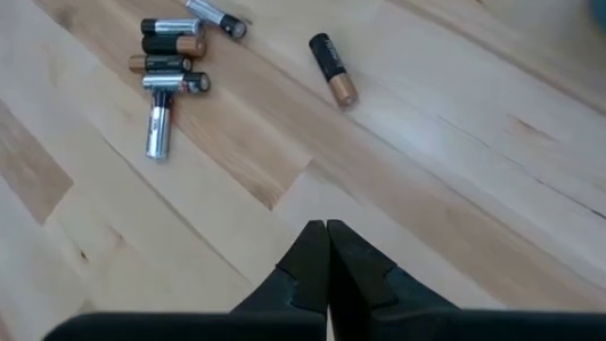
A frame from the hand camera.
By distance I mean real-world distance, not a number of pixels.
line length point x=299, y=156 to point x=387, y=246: 3.1 inches.
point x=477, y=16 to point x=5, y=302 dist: 15.8 inches.
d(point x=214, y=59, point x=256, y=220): 4.9 inches.
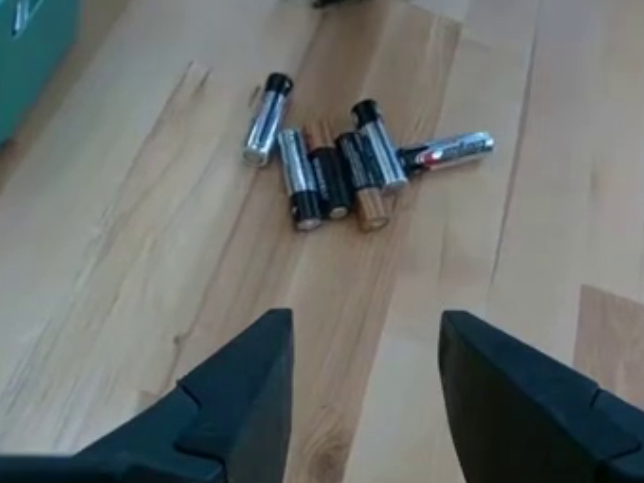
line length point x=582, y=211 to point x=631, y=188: 1.5 inches.
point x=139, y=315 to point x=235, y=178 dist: 3.1 inches.
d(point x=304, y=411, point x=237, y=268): 2.6 inches.
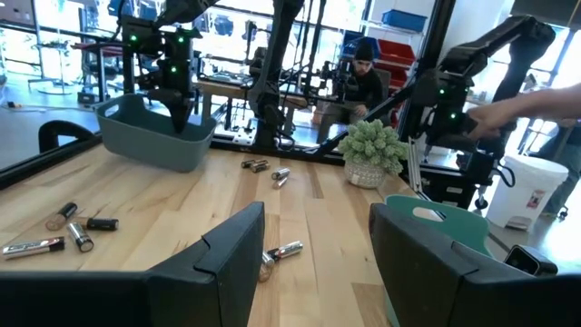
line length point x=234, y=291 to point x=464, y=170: 31.1 inches.
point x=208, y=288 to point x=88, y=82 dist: 161.6 inches.
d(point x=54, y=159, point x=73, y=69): 143.2 inches.
